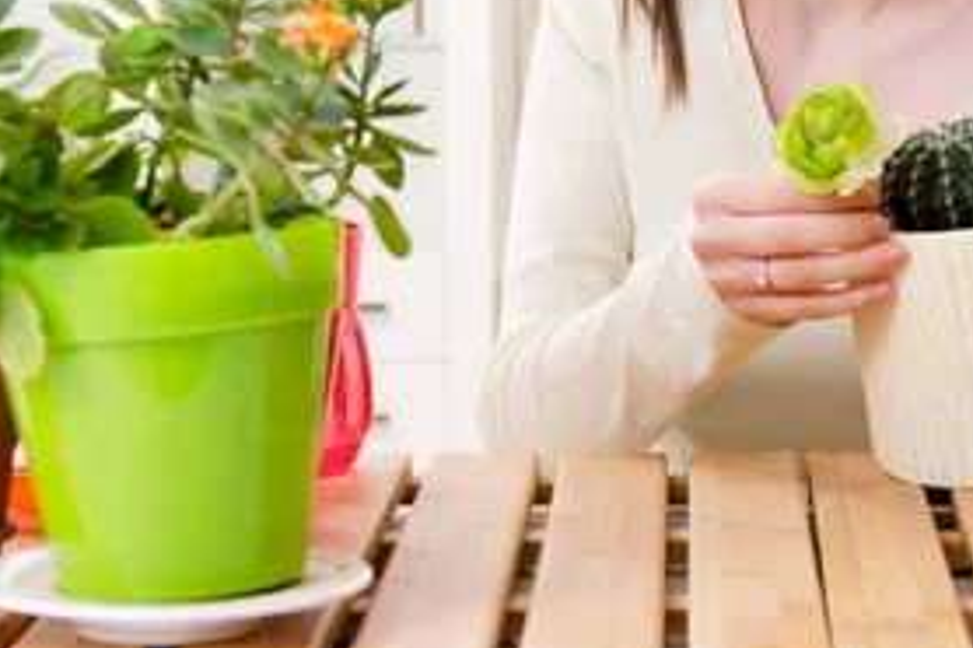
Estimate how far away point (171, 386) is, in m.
1.148
